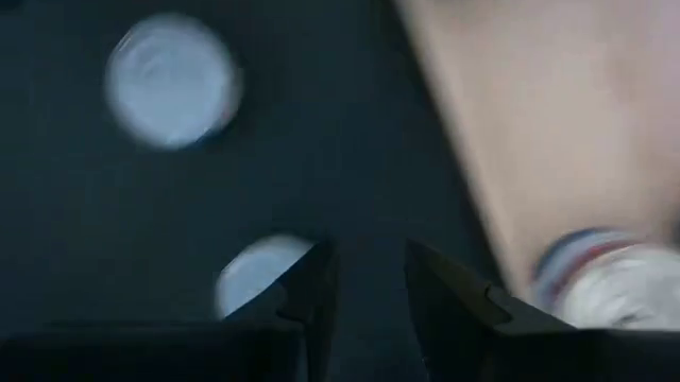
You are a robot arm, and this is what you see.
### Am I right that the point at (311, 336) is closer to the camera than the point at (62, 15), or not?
Yes.

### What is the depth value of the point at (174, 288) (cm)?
30.4 cm.

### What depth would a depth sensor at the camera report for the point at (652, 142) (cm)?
21.6 cm.

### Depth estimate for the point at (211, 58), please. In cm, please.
23.6 cm.

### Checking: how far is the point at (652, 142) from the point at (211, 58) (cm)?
29.2 cm.

